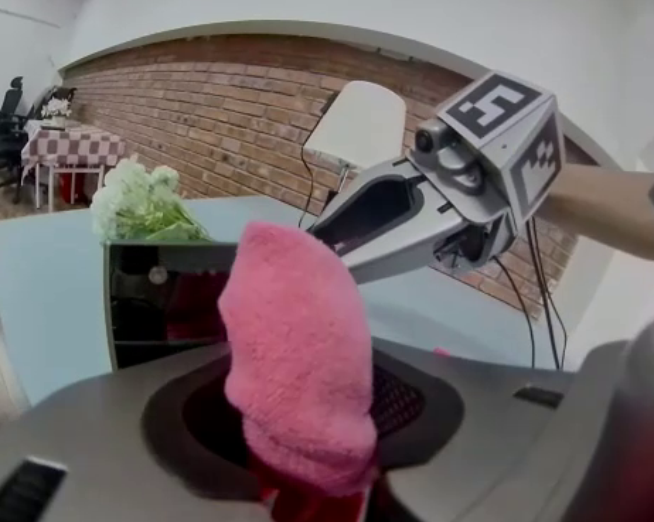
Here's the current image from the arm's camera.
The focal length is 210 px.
Which is nearer to us in this shot, pixel <167, 64> or pixel <356, 200>? Return JSON.
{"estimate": "pixel <356, 200>"}

Which is further into the scene, pixel <237, 78> or pixel <445, 256>? Return JSON.
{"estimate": "pixel <237, 78>"}

How far is pixel <217, 79> from where the picture was taken, in millimeters? Return JSON.
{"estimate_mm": 684}

What's the camera depth reading for pixel <351, 45>, in millimeters? Return JSON.
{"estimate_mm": 563}

What is the direct line distance between pixel <356, 200> and pixel <167, 64>, in millimeters? Return JSON.
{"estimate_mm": 1460}

How far is pixel <445, 256> from pixel <237, 78>, in millimeters? Return JSON.
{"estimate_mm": 1045}

What's the distance between pixel <217, 79> and pixel <135, 68>, in millimeters? Return JSON.
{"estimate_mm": 875}

